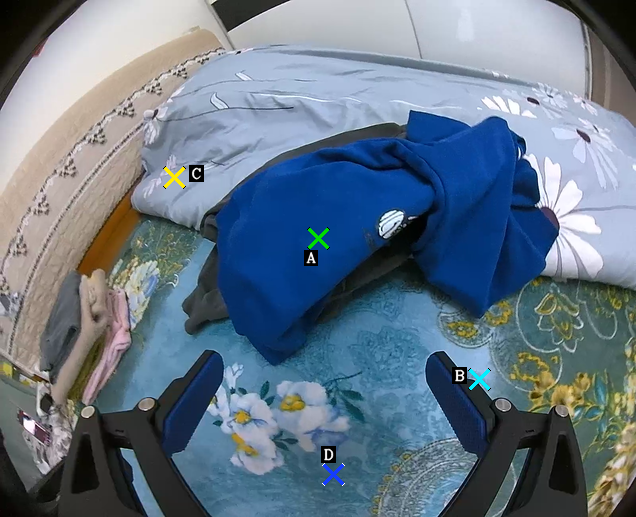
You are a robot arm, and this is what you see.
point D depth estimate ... 20.0 centimetres
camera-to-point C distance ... 52.6 centimetres
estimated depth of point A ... 21.2 centimetres
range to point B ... 19.4 centimetres
